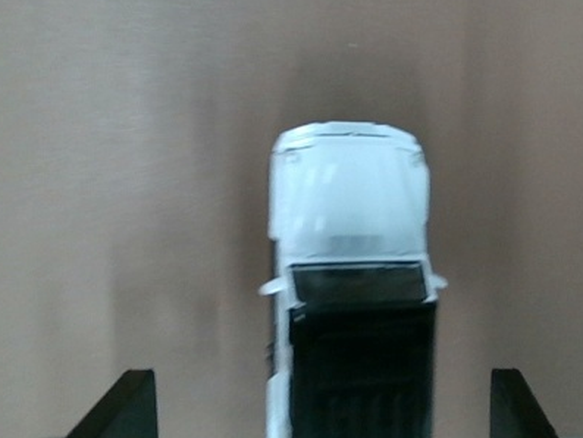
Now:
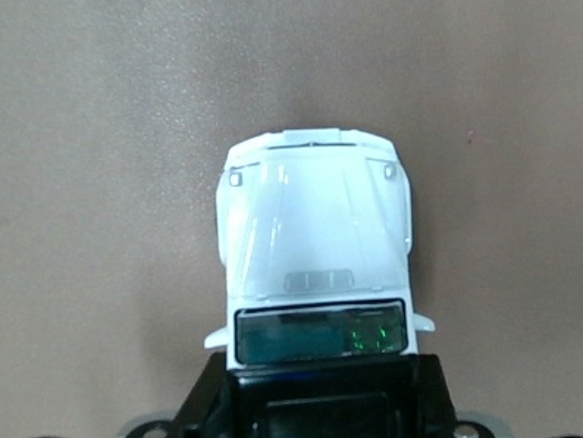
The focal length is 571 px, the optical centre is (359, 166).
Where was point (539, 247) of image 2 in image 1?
out of view
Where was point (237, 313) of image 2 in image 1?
moved
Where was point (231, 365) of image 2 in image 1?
moved
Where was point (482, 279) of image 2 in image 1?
out of view
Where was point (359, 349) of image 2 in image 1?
moved
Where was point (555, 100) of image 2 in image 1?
out of view
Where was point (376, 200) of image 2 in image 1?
moved
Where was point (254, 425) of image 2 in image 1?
moved
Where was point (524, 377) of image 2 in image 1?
out of view
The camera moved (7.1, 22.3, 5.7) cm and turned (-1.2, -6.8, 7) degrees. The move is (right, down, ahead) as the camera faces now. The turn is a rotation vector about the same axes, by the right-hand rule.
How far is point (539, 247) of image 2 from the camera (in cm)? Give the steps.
Match in image 1: out of view, so can't triangulate
Estimated depth ~ 17.4 cm
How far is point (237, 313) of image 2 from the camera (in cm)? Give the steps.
Match in image 1: it moved, so can't triangulate
Estimated depth ~ 13.5 cm
